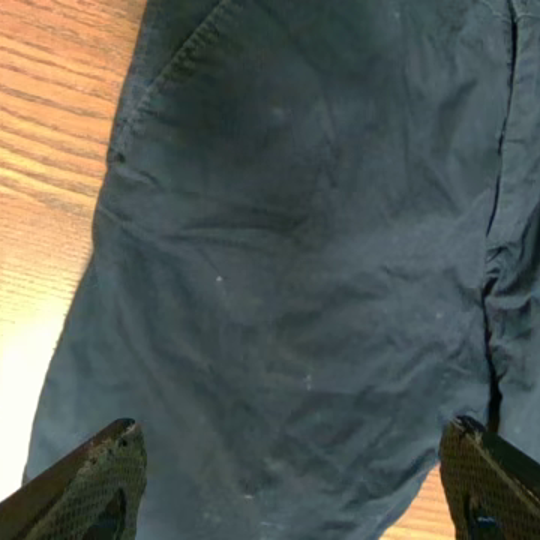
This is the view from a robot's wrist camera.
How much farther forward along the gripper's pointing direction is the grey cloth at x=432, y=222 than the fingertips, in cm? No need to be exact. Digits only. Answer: 24
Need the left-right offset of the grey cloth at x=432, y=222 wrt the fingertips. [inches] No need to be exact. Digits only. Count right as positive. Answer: 4
